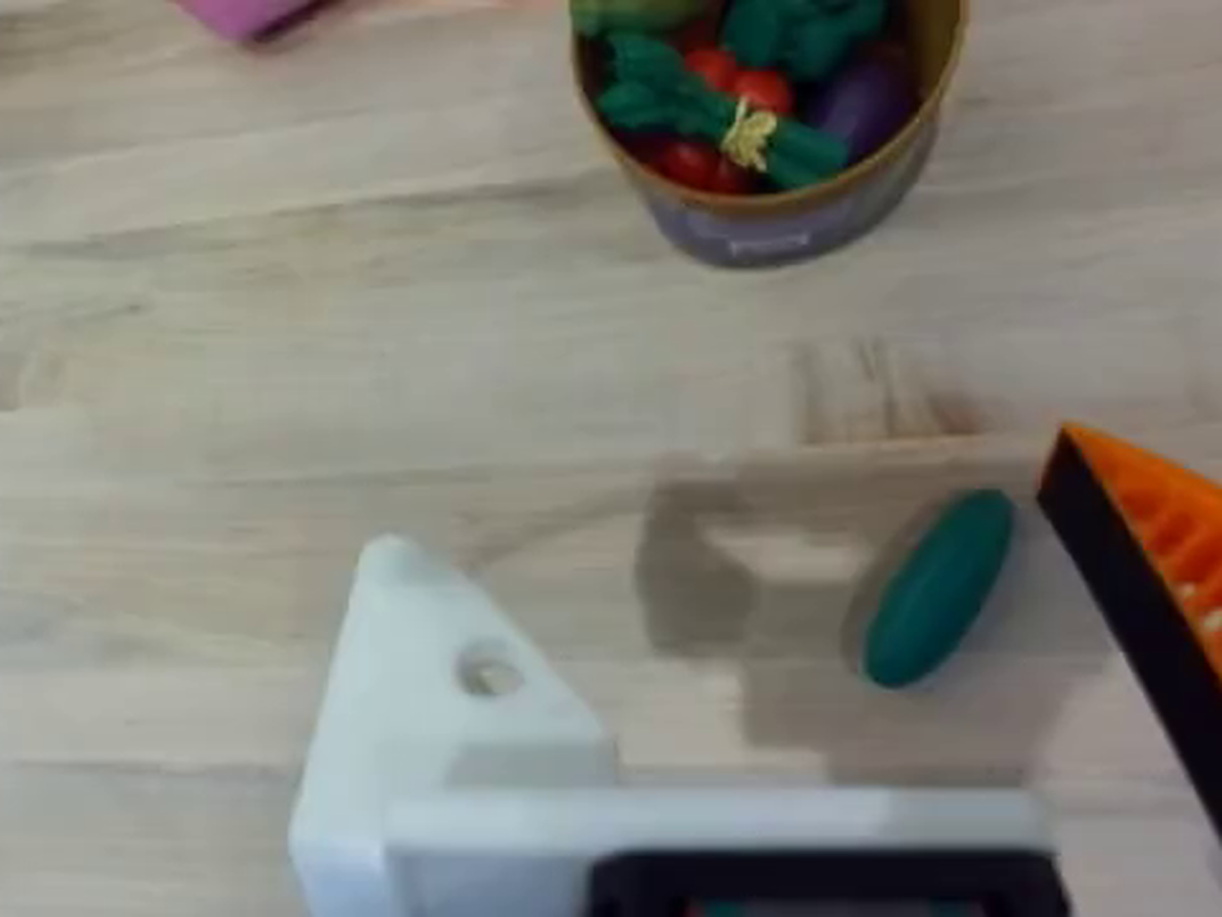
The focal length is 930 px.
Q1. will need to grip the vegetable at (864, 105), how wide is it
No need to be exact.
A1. The true width of the vegetable at (864, 105) is 4 centimeters.

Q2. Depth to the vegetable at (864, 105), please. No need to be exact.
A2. In camera coordinates, the vegetable at (864, 105) has a depth of 37 centimeters.

